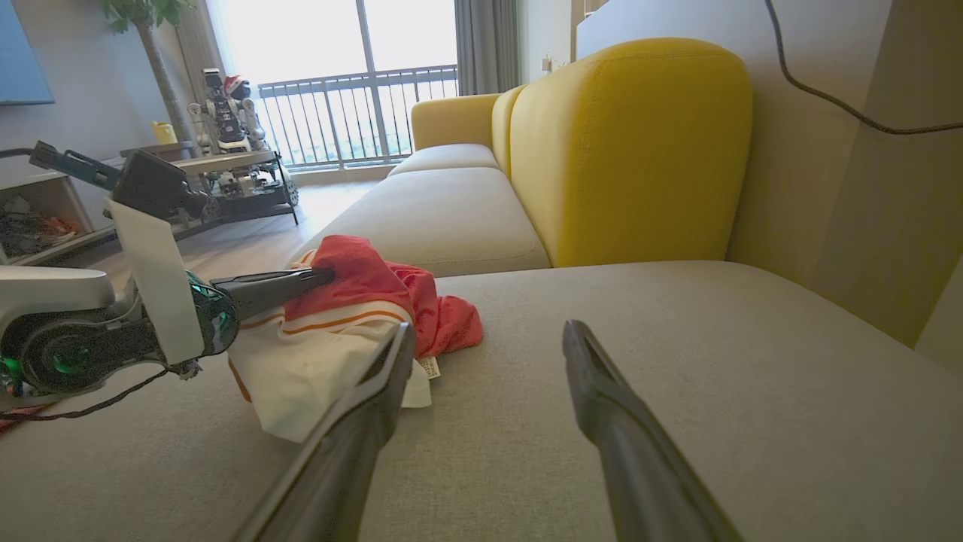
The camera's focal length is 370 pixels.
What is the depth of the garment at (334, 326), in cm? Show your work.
Actual size ≈ 17.4 cm
Edge pixels: (237, 381), (430, 274)
Apparent size = √((430 - 237)² + (381 - 274)²) = 221 px
Distance = focal length × actual size / apparent size = 370 × 17.4 / 221 = 29.1 cm
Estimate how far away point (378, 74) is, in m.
3.560
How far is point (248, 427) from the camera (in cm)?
29.3
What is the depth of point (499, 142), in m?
2.017
